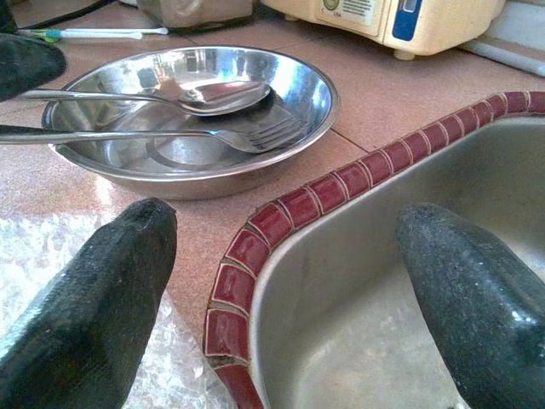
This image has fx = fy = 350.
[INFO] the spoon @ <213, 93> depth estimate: 25 centimeters
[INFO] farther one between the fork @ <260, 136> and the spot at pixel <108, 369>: the fork @ <260, 136>
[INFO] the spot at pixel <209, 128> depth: 23 centimeters
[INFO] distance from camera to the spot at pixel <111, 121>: 22 centimeters
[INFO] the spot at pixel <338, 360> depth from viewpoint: 26 centimeters
